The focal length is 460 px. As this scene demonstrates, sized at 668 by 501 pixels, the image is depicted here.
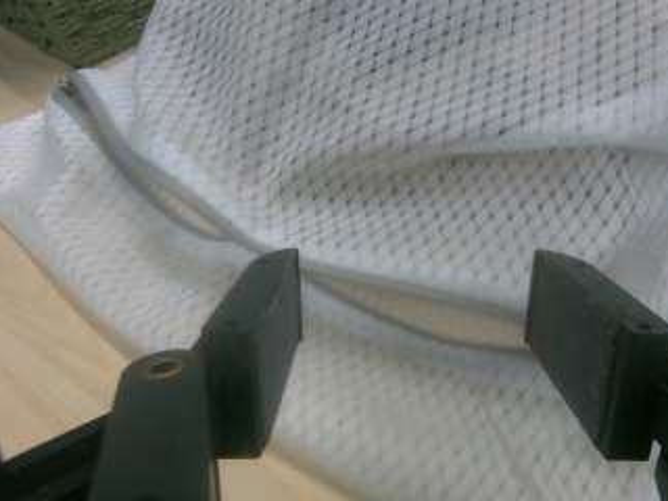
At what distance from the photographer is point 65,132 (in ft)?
0.818

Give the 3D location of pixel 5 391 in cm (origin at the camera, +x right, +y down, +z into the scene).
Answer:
(-13.1, 5.7, 19.3)

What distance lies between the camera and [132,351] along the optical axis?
0.195m

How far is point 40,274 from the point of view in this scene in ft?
0.739

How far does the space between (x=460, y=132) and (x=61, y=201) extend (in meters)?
0.202

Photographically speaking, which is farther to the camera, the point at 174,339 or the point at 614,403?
the point at 174,339

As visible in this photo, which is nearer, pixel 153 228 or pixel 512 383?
pixel 512 383

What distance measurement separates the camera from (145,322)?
199 mm

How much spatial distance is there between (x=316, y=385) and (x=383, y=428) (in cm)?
3.0

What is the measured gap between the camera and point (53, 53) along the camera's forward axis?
336 mm

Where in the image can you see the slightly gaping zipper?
(422,314)

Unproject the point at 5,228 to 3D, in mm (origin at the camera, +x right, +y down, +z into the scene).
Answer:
(-167, -11, 245)

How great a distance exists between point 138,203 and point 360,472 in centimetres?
15.9

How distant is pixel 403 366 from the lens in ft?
0.562

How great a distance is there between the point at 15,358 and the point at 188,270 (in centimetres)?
7.8

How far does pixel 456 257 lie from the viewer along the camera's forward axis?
0.152 meters

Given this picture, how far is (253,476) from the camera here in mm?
163

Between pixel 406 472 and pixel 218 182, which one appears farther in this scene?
pixel 218 182
